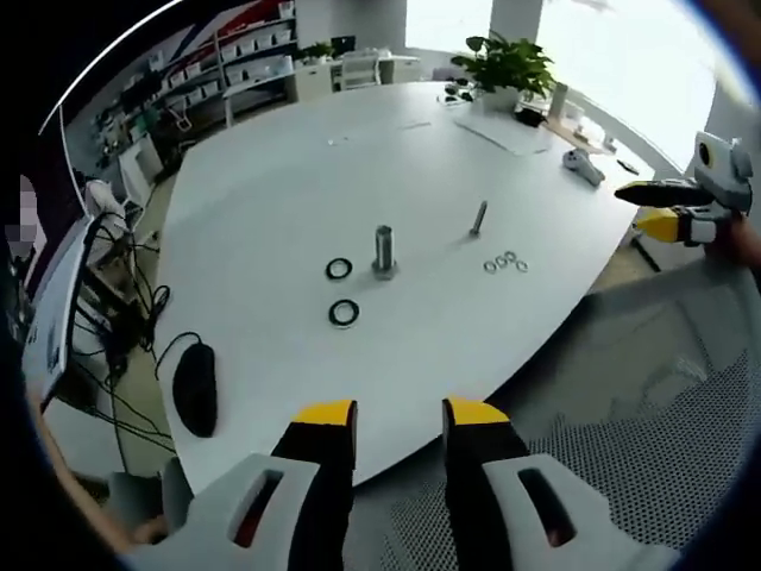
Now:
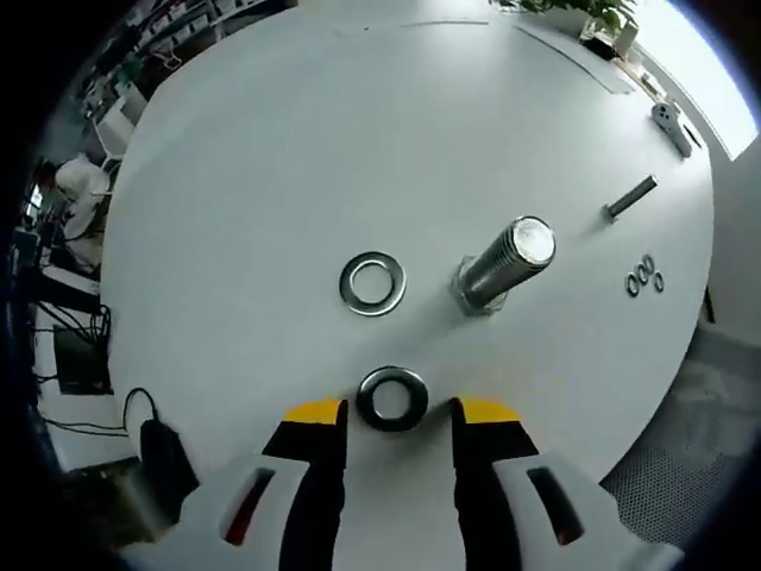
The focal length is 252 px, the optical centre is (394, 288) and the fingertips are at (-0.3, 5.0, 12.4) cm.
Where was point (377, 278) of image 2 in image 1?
[341, 267]
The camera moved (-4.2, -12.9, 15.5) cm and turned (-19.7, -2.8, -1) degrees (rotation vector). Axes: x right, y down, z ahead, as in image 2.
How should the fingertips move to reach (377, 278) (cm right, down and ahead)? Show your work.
In image 1: (341, 267)
Lens distortion: small
With the camera's turn undone = (341, 267) rotated by (19.7, 2.8, 1) degrees = (351, 173)
Disparity in y = 173 - 278 = -105 px
Pixels from centre = 173 - 288 = -115 px
Depth = (focal length * move down - pixels from centre * move ahead) / disparity = (252 * (-12.9) - (-115) * 15.5) / (-105) = (-3250.8 - (-1782.5)) / (-105) = -1468.3 / (-105) = 14.0 cm
Right of the camera = (x - centre x) * depth / focal length = (377 - 394) * 14.0 / 252 = -0.9 cm
Down from the camera = (y - centre y) * depth / focal length = (278 - 288) * 14.0 / 252 = -0.6 cm
Offset = (right, down, depth) - fingertips = (-0.9, -0.6, 14.0) - (-0.3, 5.0, 12.4) = (-0.6, -5.6, 1.6) cm
Between the fingers? no
